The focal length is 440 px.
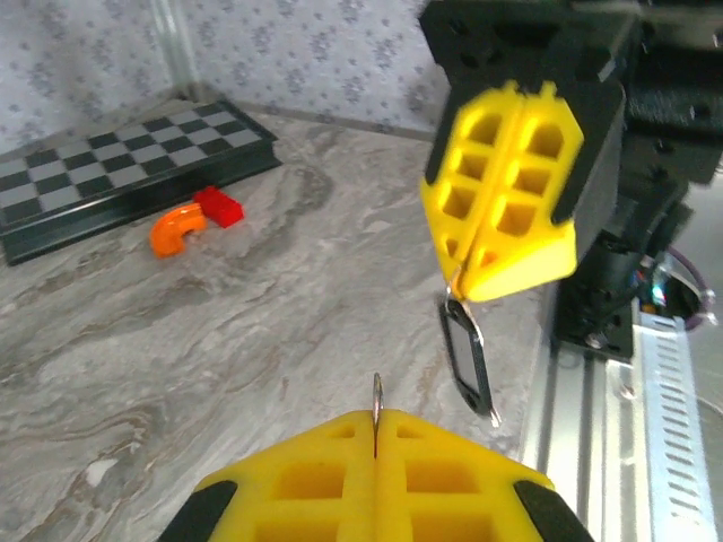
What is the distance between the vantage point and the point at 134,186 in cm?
53.6

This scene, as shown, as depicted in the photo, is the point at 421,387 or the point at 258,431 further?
the point at 421,387

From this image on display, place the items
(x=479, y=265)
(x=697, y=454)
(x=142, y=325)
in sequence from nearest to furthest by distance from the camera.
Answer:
(x=479, y=265), (x=697, y=454), (x=142, y=325)

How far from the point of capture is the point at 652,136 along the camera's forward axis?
14.9 cm

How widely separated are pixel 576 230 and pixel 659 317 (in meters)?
0.38

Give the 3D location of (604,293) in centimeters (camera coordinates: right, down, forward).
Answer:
(23.1, 2.1, 42.8)

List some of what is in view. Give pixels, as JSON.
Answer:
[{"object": "key", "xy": [477, 367]}]

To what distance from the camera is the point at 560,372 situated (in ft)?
1.27

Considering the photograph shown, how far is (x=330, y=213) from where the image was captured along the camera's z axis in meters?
0.56

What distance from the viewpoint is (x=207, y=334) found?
422 mm

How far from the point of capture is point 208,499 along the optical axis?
60mm

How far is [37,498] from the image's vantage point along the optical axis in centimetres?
31.6

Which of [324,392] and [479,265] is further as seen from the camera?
[324,392]

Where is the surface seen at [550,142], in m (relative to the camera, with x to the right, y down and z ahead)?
(0.055, -0.039, 0.132)

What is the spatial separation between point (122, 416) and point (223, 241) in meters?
0.23

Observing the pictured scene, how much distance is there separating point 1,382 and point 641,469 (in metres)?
0.53

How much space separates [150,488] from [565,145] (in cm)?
34.9

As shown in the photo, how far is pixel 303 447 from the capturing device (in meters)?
0.07
